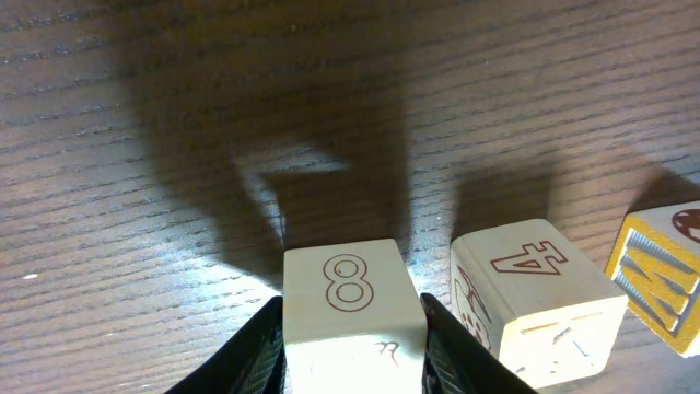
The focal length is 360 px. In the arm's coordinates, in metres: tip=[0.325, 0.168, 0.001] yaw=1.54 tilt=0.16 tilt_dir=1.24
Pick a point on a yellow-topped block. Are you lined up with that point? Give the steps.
Yellow-topped block: pixel (652, 268)
Spot straight below the gripper: (346, 325)
Gap right in the image ≈ 0.091 m
Gap up in the image ≈ 0.009 m
Image right, in the arm's axes = (cos(yaw), sin(yaw)) = (cos(1.54), sin(1.54)) = (0.031, 1.000)
Image up, in the arm's axes = (-sin(yaw), cos(yaw)) = (-1.000, 0.031)
Move = gap right × image right + gap up × image up = 0.091 × (0.031, 1.000) + 0.009 × (-1.000, 0.031) = (-0.006, 0.091) m
Target = tip + move = (0.325, 0.168) + (-0.006, 0.091) = (0.319, 0.259) m
Length of the move = √((-0.006)² + 0.091²) = 0.091 m
Lined up (within 0.02 m)? 0.091 ≥ 0.02, so no
